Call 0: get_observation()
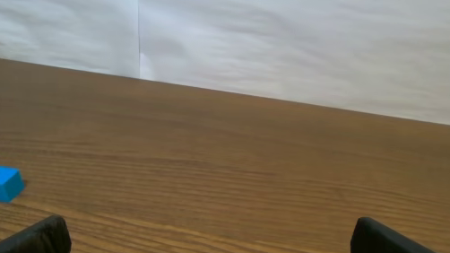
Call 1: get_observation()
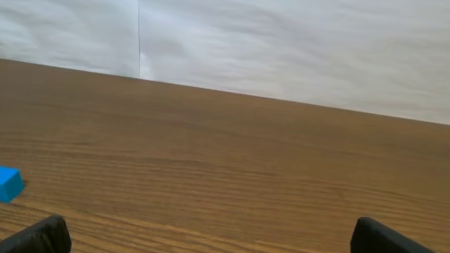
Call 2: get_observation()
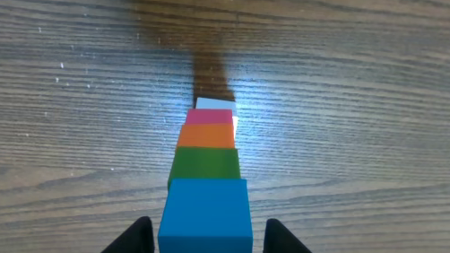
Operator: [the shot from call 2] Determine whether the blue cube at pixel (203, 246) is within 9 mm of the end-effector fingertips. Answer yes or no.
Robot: no
